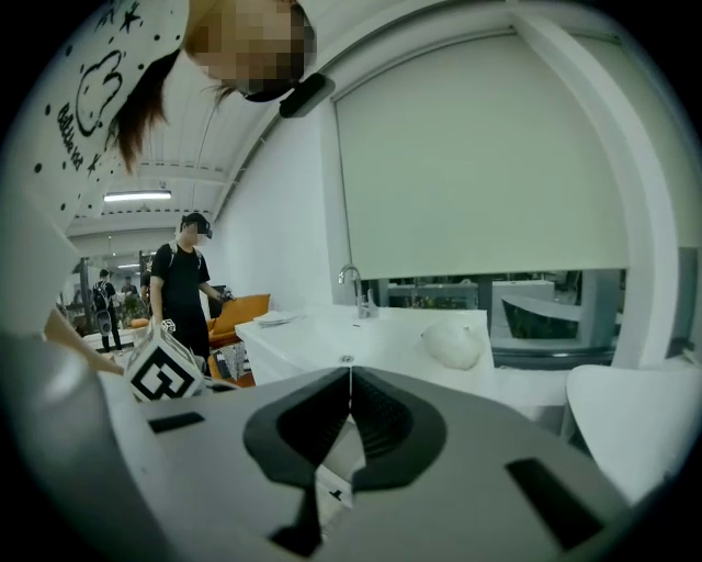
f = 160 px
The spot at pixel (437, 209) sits 713 millimetres from the camera.
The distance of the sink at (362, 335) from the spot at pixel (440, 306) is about 968 millimetres.
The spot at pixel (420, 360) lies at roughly 380 millimetres from the camera.
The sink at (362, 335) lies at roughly 634 millimetres from the camera.
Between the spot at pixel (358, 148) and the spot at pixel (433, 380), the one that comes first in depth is the spot at pixel (433, 380).
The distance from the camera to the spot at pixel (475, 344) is 314 millimetres.
